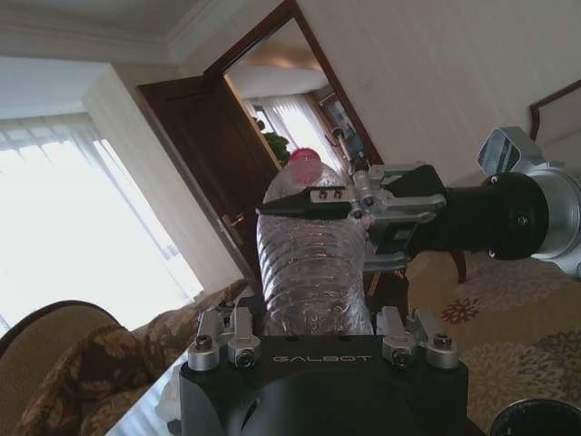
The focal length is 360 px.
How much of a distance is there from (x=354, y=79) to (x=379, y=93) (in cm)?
20.3

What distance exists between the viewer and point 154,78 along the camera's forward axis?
2600 mm

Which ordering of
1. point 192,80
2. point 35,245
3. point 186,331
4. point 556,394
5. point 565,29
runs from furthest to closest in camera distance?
point 192,80 > point 35,245 > point 565,29 > point 186,331 > point 556,394

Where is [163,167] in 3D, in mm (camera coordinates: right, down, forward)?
(-875, -367, 2430)

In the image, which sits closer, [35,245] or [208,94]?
[35,245]

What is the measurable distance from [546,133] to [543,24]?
62.5 centimetres

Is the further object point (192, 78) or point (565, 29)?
point (192, 78)

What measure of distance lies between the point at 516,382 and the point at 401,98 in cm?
184.2

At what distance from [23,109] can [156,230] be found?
1.291 metres

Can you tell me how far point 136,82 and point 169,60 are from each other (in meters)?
0.522

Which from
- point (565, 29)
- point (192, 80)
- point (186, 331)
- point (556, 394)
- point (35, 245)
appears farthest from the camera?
point (192, 80)

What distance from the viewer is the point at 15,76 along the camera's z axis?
1.939 metres

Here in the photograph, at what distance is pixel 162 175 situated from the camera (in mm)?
2465

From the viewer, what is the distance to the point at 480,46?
2.181 m

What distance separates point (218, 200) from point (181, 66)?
1285 millimetres

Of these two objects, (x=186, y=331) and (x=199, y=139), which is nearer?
(x=186, y=331)

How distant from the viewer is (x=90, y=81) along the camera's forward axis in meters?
2.357

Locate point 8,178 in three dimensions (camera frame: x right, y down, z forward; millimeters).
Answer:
(-1900, -287, 2375)

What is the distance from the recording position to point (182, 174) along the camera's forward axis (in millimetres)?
2396

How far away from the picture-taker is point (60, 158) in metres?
2.733

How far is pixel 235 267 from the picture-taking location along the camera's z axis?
2527 mm

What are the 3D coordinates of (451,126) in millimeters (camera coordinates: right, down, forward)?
(1069, -637, 2397)

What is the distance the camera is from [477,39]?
2.173 metres
